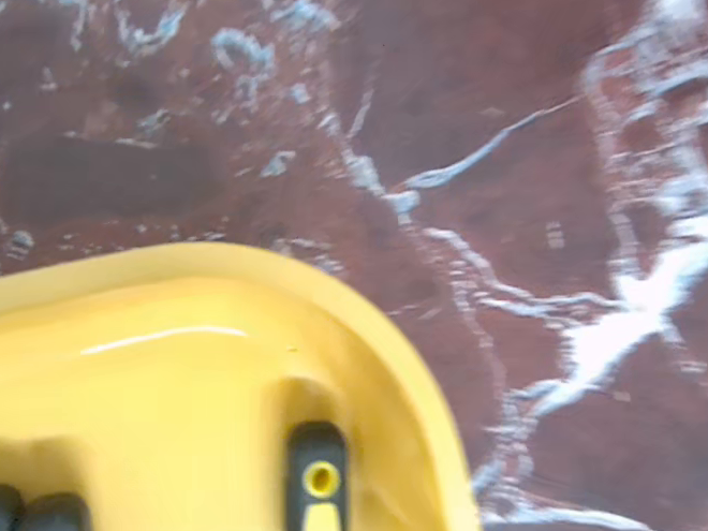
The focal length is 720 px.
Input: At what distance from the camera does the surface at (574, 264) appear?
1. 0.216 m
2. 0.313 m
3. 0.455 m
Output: 1. 0.216 m
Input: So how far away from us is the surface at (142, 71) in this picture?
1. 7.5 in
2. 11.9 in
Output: 1. 7.5 in
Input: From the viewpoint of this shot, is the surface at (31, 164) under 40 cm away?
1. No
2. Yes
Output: 2. Yes
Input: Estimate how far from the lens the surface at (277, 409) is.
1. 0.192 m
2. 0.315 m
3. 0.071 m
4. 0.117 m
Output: 1. 0.192 m
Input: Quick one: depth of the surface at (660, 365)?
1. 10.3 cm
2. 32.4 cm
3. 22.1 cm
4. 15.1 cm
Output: 3. 22.1 cm
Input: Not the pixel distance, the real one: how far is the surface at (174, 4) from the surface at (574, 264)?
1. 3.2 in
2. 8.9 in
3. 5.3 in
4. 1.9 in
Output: 3. 5.3 in
